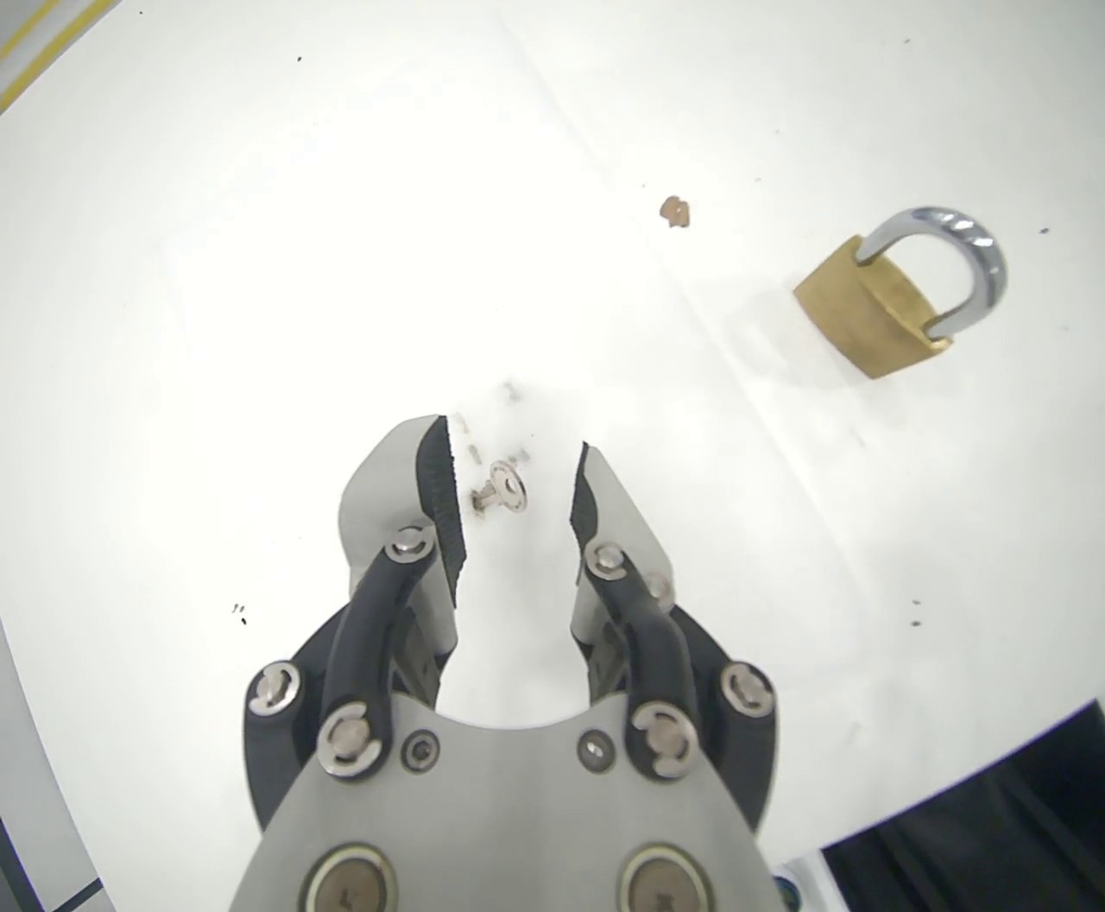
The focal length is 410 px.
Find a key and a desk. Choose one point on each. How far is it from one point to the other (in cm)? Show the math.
Key: pixel (498, 492), depth: about 16.6 cm
Desk: pixel (261, 260), depth: about 19.1 cm
Offset across the image: about 15.8 cm
Depth offset = 19.1 - 16.6 = 2.5 cm
Straight-line distance = sqrt(offset across the image^2 + depth offset^2) = sqrt(15.8^2 + 2.5^2) = 16.0 cm
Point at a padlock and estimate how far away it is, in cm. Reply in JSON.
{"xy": [881, 313], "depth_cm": 12.3}
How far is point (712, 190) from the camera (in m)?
0.161
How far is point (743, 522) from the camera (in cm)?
15.2
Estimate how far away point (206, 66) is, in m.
0.202
